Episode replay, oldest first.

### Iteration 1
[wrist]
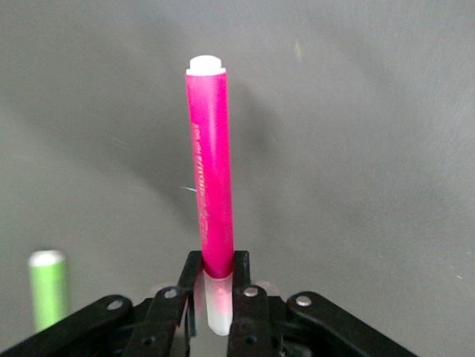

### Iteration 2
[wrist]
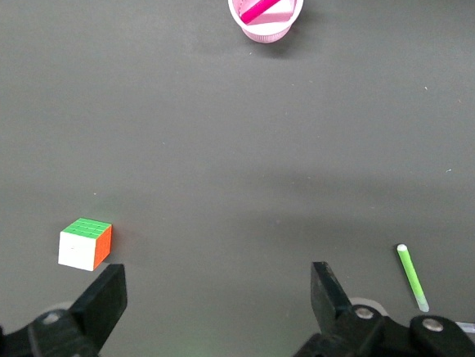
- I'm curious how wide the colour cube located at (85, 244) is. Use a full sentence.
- A grasp on the colour cube located at (85, 244) requires a jaw opening of about 9 cm.
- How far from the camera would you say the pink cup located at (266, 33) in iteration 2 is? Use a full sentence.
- In camera coordinates, the pink cup located at (266, 33) in iteration 2 has a depth of 39 cm.
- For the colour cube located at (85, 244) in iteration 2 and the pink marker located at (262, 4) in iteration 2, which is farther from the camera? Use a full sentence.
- Depth comparison of the colour cube located at (85, 244) in iteration 2 and the pink marker located at (262, 4) in iteration 2: the farther is the colour cube.
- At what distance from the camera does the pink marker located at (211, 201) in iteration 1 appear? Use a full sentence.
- The distance from the camera to the pink marker located at (211, 201) in iteration 1 is 13 cm.
